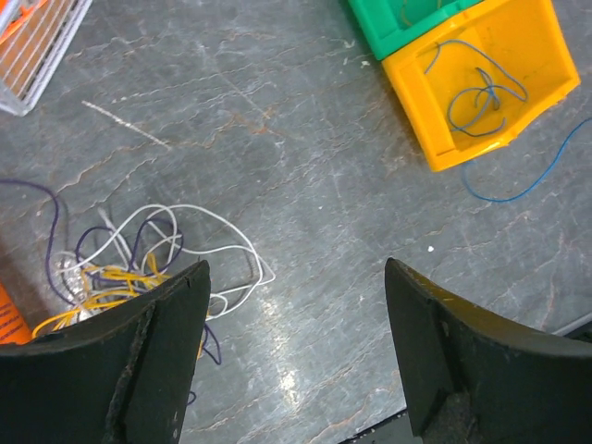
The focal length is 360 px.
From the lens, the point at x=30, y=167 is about 25.1 centimetres away.
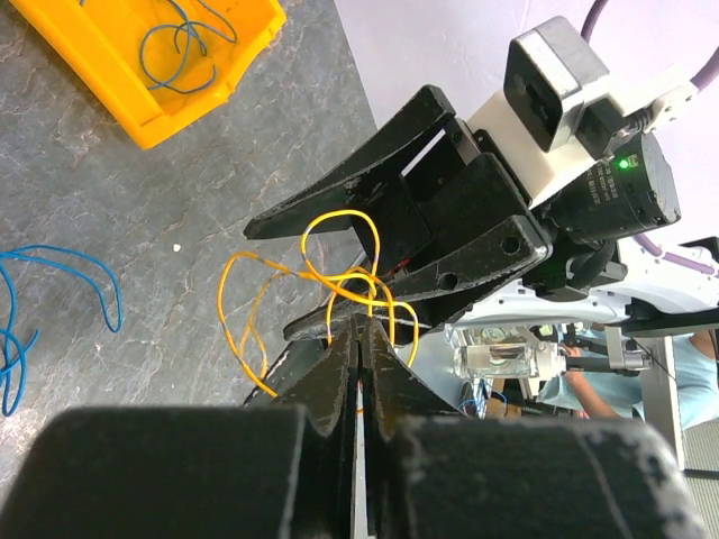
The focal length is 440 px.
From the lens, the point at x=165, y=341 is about 33.8 centimetres away.
